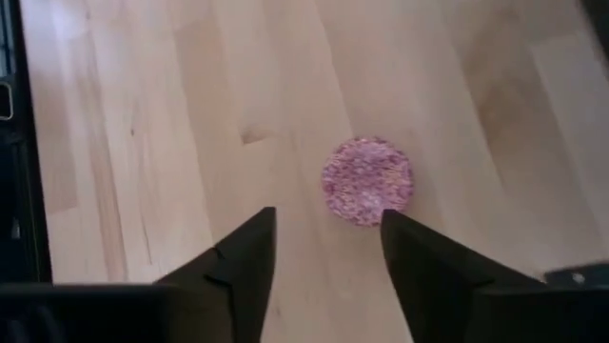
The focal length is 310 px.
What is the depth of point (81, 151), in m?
0.318
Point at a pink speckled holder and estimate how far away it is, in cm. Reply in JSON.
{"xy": [368, 181], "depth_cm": 20.9}
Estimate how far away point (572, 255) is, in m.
0.209
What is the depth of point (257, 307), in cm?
7.9
